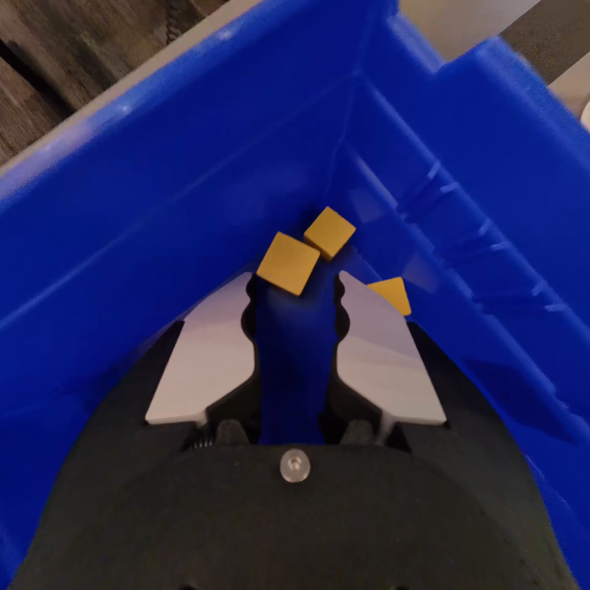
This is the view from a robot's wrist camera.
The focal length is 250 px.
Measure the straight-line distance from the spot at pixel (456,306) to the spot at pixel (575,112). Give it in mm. about 174 millimetres
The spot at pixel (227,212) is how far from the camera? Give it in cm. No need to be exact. about 10 centimetres
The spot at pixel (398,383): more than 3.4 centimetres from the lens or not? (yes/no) yes
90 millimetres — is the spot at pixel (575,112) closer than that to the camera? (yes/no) no
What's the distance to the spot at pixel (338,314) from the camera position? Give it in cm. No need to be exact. about 10 centimetres
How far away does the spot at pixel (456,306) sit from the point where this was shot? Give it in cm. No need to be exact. about 11 centimetres
